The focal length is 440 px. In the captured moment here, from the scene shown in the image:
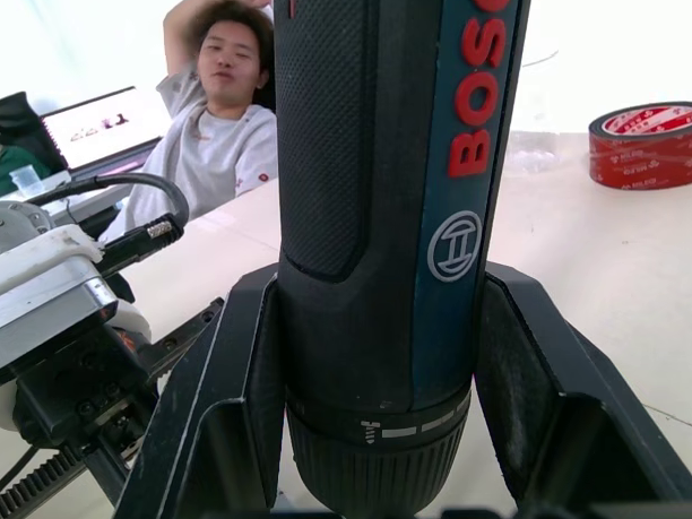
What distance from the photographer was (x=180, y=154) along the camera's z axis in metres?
1.023

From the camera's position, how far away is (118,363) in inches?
6.26

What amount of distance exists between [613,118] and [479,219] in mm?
496

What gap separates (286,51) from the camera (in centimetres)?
6.3

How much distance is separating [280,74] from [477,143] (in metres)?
0.031

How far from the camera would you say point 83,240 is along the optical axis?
0.496 feet

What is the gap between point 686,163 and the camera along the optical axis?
406 mm

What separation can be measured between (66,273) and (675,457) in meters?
0.155

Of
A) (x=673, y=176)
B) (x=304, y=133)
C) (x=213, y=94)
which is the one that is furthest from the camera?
(x=213, y=94)

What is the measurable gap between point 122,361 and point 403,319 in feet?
0.429

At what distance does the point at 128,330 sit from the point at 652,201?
42.8 centimetres

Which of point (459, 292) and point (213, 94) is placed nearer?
point (459, 292)

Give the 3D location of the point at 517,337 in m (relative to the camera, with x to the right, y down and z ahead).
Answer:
(0.025, 0.011, 0.066)

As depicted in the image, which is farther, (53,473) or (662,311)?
(662,311)

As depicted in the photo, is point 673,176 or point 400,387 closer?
point 400,387

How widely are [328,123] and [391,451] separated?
0.059 meters

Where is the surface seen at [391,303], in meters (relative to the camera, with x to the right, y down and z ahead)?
(0.007, 0.007, 0.068)

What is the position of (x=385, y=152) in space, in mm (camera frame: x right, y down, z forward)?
(5, -14, 60)

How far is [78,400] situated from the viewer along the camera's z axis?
14.7 centimetres

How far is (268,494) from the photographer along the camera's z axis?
0.067 meters

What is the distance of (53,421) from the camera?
0.462ft

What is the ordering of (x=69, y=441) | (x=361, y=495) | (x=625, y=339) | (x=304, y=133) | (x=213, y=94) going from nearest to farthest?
1. (x=304, y=133)
2. (x=361, y=495)
3. (x=69, y=441)
4. (x=625, y=339)
5. (x=213, y=94)

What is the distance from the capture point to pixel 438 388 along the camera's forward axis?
0.256 feet
